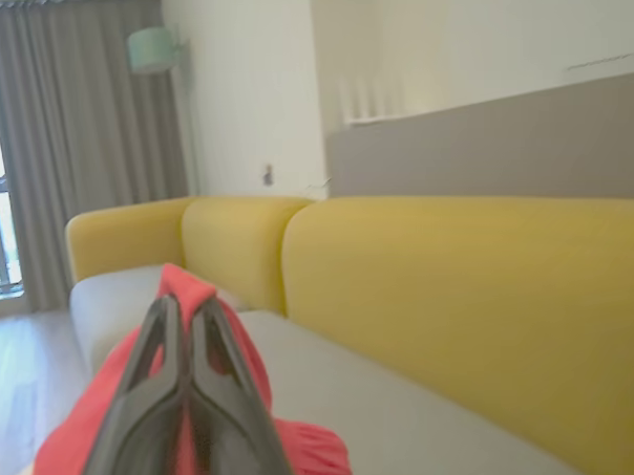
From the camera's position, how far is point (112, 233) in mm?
2595

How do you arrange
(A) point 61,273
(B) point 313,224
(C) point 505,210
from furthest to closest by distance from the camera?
(A) point 61,273, (B) point 313,224, (C) point 505,210

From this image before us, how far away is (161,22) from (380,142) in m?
2.576

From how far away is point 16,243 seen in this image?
3140 millimetres

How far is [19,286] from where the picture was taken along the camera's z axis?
3202 mm

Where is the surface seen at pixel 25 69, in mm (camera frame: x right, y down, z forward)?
(-1906, -1144, 3122)

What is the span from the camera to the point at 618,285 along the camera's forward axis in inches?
31.23

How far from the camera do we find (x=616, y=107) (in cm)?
109.2

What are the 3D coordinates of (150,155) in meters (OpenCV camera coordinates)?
(-1.179, -0.600, 3.573)

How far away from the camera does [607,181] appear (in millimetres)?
1121

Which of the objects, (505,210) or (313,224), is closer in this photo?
(505,210)

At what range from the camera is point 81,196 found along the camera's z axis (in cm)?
333.7

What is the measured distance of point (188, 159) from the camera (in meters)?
3.564

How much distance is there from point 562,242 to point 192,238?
1.911 m

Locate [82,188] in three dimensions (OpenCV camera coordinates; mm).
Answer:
(-1608, -359, 3337)

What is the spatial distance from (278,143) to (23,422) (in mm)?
1545

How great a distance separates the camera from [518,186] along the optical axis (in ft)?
4.265

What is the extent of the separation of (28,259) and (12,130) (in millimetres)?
882

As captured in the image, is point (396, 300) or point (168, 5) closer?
point (396, 300)

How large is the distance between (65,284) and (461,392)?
3.006 metres

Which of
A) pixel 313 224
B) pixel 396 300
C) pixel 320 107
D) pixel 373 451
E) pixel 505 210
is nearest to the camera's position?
pixel 373 451

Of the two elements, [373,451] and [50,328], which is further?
[50,328]

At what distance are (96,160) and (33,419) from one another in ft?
7.073
